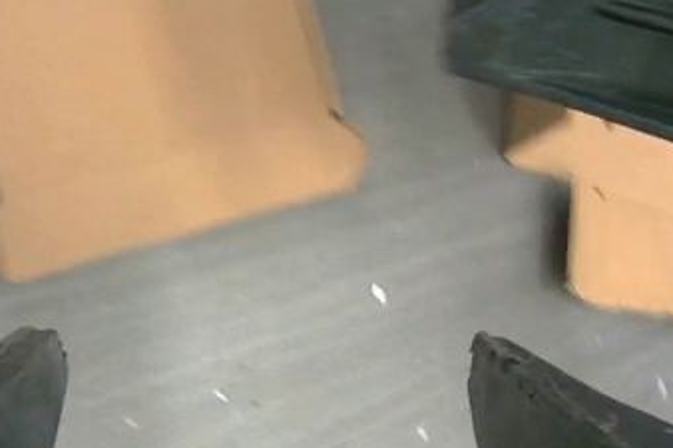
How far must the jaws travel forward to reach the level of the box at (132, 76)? Around 121 mm to go.
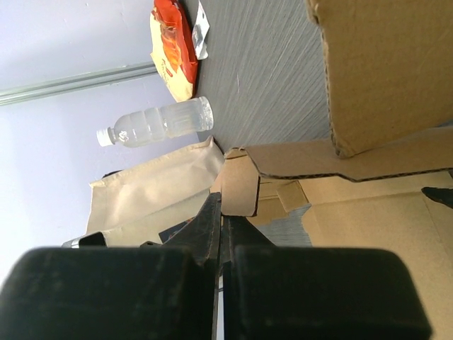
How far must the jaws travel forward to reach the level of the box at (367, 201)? Around 11 mm to go.
